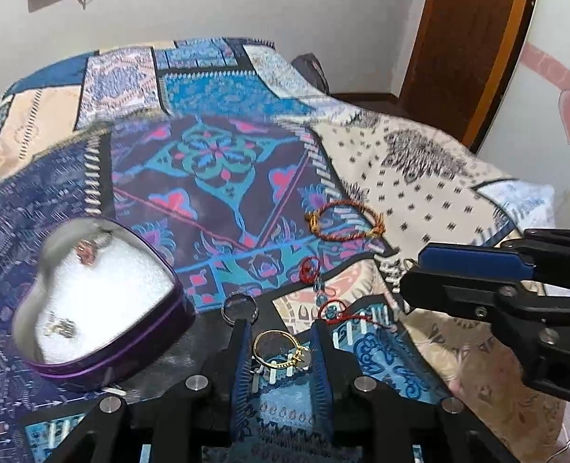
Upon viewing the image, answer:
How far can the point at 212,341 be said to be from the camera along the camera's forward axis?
0.147 metres

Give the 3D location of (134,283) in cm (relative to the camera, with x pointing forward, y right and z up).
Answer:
(13.7, -8.0, -2.6)

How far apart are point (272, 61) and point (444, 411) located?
763 millimetres

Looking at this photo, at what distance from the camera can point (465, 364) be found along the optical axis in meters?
0.155

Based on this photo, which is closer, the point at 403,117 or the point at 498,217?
the point at 498,217

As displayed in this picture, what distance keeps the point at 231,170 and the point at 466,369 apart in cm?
23.2

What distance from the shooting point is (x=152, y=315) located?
4.69 inches

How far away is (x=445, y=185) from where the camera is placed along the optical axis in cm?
22.4

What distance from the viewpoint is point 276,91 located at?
0.565 m

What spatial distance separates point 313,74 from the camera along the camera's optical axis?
1379mm

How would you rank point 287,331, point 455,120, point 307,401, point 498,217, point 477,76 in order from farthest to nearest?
point 455,120 > point 477,76 > point 498,217 > point 287,331 > point 307,401

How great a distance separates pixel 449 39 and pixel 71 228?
2116 mm

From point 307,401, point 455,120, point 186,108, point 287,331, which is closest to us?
point 307,401

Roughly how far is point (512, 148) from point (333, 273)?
114.5 cm

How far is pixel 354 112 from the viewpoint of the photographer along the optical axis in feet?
1.253

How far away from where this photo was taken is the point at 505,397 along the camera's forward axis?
13.2 centimetres

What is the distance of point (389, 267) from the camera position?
0.207 metres

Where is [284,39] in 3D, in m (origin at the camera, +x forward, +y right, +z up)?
(1.347, -0.001, 1.070)

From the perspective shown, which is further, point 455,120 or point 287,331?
point 455,120

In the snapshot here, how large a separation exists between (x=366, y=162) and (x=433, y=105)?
6.169ft

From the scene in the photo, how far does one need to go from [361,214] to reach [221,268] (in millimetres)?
130

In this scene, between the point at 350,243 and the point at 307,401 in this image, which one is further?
the point at 350,243

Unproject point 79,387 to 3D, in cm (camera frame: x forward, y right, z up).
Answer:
(10.3, -10.5, -7.7)
